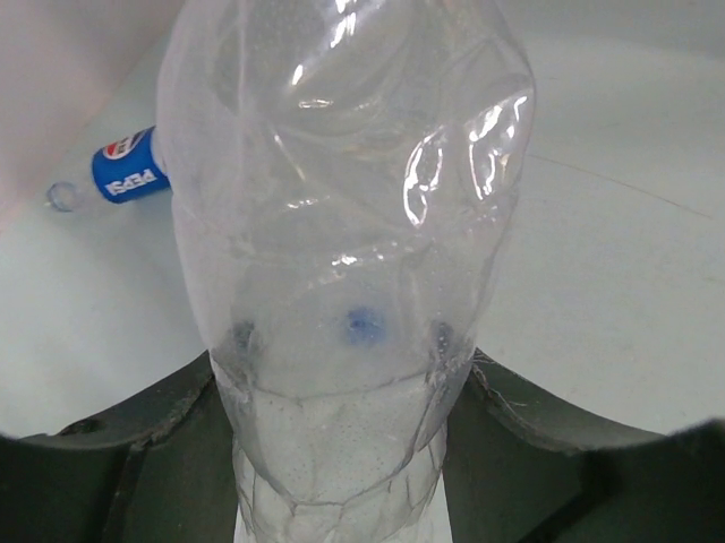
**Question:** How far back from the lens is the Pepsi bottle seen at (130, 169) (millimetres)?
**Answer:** 432

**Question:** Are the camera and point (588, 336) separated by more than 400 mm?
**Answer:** No.

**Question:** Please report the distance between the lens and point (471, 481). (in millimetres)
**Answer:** 99

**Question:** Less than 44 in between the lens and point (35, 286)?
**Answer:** Yes.

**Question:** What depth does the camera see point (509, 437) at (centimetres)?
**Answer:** 7.5

